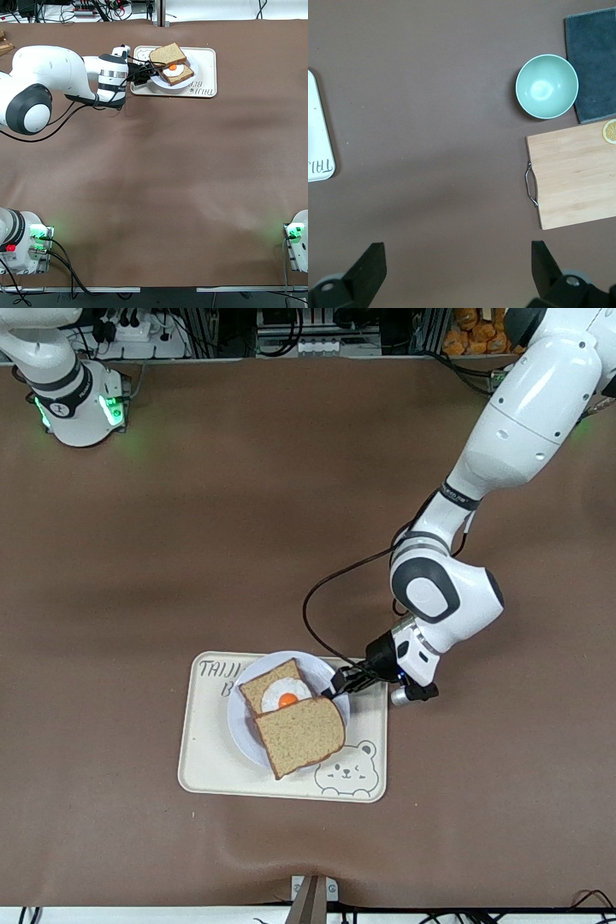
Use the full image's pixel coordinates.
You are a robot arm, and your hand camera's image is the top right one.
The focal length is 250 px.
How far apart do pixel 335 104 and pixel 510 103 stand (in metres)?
0.410

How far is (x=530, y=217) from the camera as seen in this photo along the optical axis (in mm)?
606

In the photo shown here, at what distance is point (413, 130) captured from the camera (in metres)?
0.593

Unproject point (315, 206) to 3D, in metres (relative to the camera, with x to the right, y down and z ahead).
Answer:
(-0.363, 0.130, 0.632)

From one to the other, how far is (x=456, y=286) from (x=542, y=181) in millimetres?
351

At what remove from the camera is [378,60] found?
0.576 m

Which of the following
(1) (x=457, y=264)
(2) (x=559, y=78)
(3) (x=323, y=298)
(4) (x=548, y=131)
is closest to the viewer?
(3) (x=323, y=298)

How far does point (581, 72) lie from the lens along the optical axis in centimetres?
55.1

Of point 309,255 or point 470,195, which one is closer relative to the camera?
point 470,195

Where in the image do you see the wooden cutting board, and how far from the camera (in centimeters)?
(589, 176), 57.5 centimeters

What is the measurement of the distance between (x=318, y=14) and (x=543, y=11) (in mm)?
503

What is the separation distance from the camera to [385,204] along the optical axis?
0.622 meters

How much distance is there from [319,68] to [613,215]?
0.782 meters

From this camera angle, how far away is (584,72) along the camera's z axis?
551mm

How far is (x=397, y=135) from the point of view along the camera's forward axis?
0.597 m

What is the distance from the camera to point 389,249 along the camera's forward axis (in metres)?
0.637

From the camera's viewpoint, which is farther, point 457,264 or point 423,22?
point 457,264

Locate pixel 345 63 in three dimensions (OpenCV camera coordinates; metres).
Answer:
(-0.266, -0.208, 0.581)
